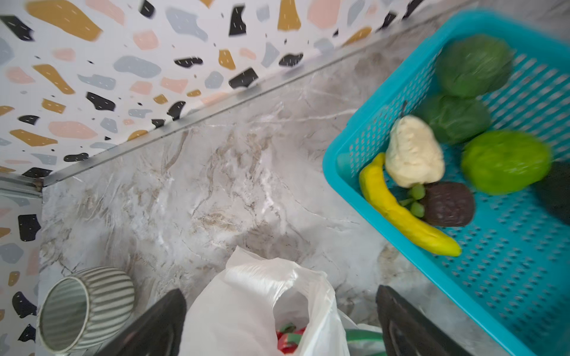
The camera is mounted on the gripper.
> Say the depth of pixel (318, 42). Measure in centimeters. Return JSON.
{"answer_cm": 38.6}
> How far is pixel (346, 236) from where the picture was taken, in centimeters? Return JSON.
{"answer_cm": 29.8}
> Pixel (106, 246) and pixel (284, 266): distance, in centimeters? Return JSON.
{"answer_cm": 35.3}
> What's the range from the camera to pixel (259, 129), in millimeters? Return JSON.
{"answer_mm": 371}
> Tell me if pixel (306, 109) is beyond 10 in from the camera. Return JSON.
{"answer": true}
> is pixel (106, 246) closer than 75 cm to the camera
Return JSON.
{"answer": true}
